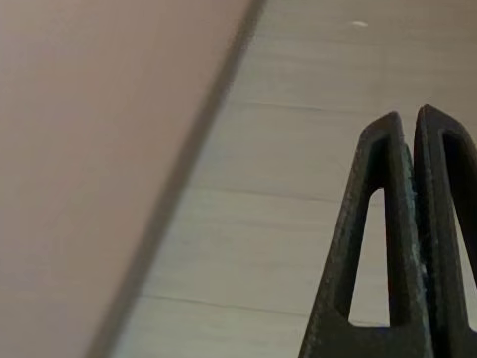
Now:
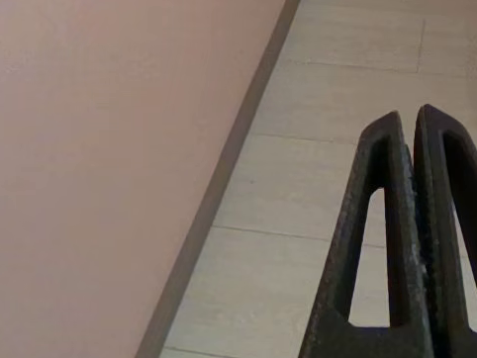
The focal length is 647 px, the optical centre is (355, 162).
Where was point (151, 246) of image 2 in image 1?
[55, 336]
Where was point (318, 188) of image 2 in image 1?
[258, 249]
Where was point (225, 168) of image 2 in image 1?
[157, 228]
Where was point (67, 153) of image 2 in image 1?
out of view
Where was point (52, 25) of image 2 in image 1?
out of view
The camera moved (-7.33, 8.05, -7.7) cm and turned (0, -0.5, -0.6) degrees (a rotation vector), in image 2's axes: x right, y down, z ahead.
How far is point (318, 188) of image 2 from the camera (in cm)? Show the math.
In image 1: (258, 249)
Lens distortion: small
Without the rotation = (258, 249) rotated by (0, 0.5, 0.6) degrees = (263, 248)
Disparity in y = 248 - 188 = 60 px
Pixels from centre = 248 - 162 = 86 px
Depth = (focal length * move down - pixels from centre * move ahead) / disparity = (647 * 8.05 - 86 * (-7.7)) / 60 = (5208.35 - (-662.2)) / 60 = 5870.55 / 60 = 97.8 cm
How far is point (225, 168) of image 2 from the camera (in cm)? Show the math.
In image 1: (157, 228)
Lens distortion: small
Without the rotation = (157, 228) rotated by (0, 0.5, 0.6) degrees = (162, 226)
Disparity in x = 162 - 225 = -63 px
Pixels from centre = 162 - 355 = -193 px
Depth = (focal length * move right - pixels from centre * move ahead) / disparity = (647 * (-7.33) - (-193) * (-7.7)) / (-63) = (-4742.51 - 1486.1) / (-63) = -6228.61 / (-63) = 98.9 cm
